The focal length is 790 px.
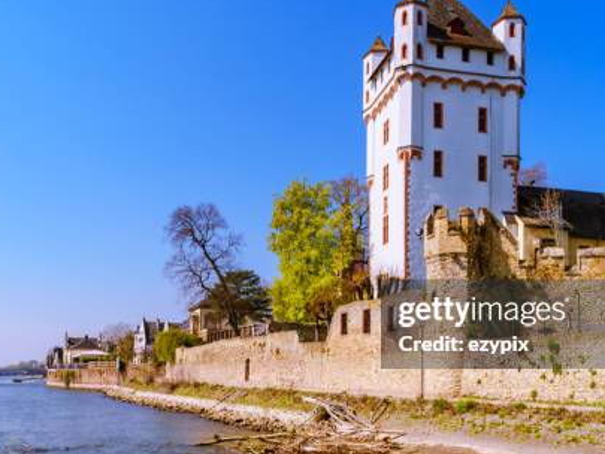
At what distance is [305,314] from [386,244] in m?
9.36

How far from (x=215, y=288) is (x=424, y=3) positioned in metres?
32.3

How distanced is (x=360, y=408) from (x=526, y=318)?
836cm

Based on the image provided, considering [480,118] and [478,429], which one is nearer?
[478,429]

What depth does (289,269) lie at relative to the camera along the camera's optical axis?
48.5 m

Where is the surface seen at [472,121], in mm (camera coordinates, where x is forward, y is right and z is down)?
(40105, 8622, -5334)

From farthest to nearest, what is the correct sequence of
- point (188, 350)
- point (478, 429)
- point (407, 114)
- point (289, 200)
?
point (188, 350)
point (289, 200)
point (407, 114)
point (478, 429)

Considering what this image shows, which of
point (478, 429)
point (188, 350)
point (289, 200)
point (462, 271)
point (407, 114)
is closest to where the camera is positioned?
point (478, 429)

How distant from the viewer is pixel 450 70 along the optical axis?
1567 inches

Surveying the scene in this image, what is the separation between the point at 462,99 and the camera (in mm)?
40065

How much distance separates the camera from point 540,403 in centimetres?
2670

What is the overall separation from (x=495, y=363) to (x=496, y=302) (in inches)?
111

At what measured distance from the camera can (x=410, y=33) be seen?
3913 centimetres

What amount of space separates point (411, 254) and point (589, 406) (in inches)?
564

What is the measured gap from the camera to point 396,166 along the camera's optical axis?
39.8m

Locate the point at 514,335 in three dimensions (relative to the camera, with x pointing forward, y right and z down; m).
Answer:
(29.70, 7.94, 4.05)

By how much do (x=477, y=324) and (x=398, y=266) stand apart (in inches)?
321

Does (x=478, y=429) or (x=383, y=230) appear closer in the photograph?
(x=478, y=429)

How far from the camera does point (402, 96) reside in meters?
39.4

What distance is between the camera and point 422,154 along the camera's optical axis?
128 feet

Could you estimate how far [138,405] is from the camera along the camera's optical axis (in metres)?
65.9

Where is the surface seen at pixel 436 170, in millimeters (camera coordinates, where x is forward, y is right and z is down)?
(39267, 6664, -2778)

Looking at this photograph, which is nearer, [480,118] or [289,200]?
[480,118]
